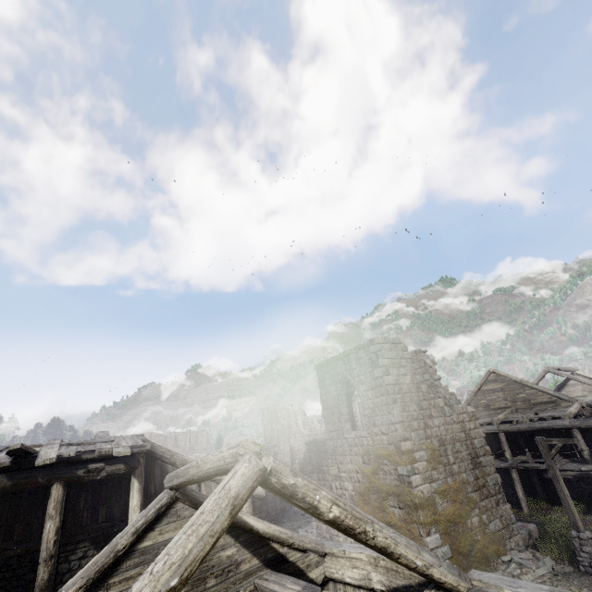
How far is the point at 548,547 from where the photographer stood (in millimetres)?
13859

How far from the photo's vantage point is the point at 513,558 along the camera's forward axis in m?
12.5

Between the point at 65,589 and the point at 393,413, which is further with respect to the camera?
the point at 393,413

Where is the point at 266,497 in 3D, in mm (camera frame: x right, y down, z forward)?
(-2849, 19668, 28938)

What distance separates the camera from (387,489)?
1345 cm

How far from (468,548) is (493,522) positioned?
2.22 m

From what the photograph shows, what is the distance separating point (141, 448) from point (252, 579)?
5801mm

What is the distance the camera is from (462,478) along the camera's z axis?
1368 cm

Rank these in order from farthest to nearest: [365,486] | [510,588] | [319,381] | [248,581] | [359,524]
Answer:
[319,381] → [365,486] → [248,581] → [510,588] → [359,524]

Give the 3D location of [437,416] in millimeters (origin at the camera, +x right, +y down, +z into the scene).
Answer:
(6981, 5974, 14648)

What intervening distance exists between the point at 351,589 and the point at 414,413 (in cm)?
760

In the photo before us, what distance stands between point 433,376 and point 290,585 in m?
14.4

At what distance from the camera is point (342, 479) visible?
16172 mm

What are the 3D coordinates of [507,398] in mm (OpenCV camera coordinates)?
(16156, 7813, 22625)

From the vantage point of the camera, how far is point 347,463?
16.0 metres

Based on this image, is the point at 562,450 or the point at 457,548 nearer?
the point at 457,548

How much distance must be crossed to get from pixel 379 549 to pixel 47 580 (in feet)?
32.5

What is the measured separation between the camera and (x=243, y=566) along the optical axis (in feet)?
25.3

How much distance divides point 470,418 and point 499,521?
440cm

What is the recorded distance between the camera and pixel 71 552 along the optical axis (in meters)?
10.4

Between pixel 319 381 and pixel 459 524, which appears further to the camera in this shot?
pixel 319 381

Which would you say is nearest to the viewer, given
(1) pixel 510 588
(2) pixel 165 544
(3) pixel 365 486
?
(1) pixel 510 588

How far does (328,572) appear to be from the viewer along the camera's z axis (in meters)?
8.66
